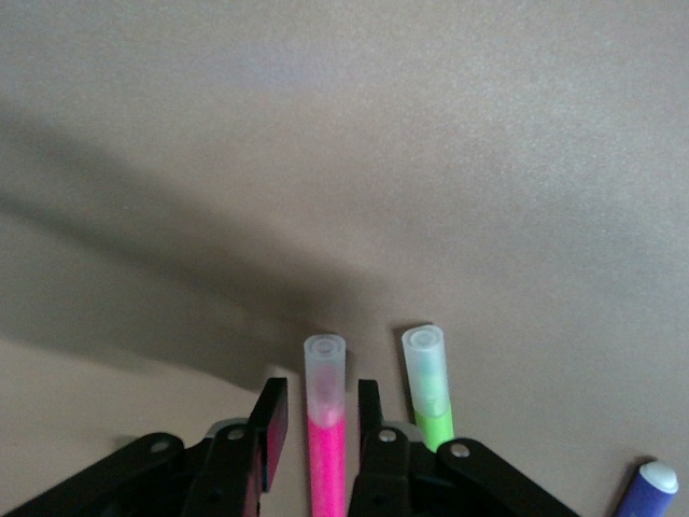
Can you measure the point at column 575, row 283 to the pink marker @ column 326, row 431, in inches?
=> roughly 4.3 in
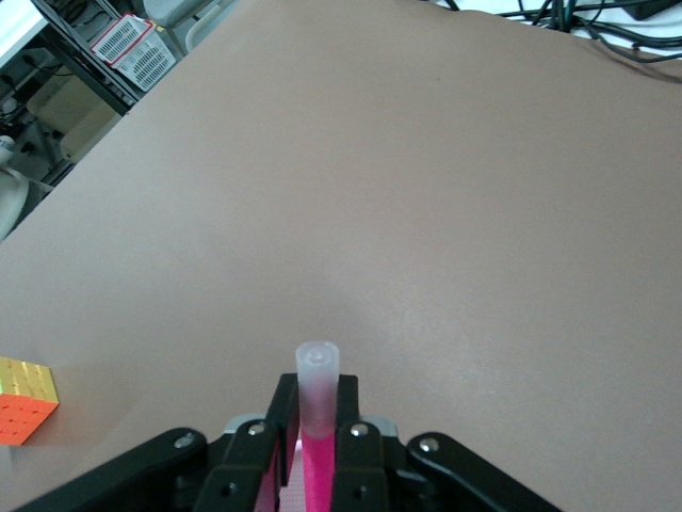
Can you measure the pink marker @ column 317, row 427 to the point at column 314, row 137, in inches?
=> roughly 14.1 in
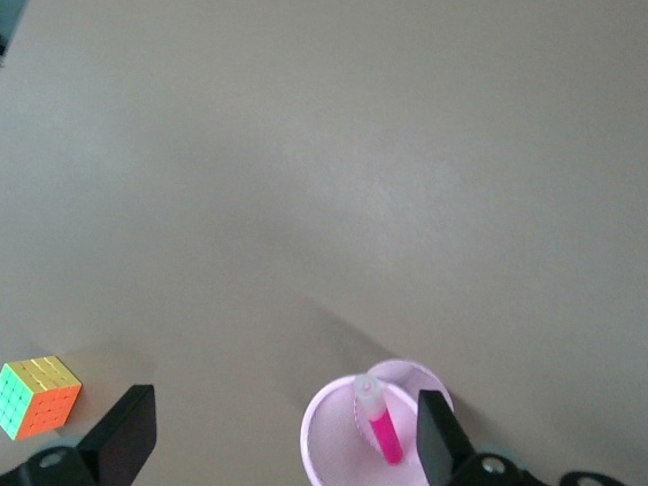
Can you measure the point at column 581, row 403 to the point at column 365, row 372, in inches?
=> roughly 6.2 in
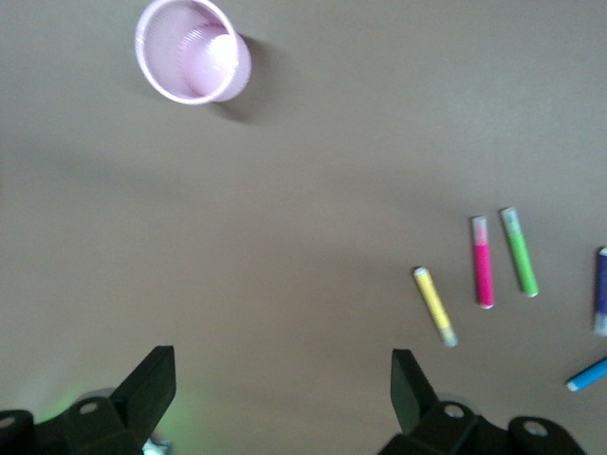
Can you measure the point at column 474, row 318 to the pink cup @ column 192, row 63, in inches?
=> roughly 19.4 in
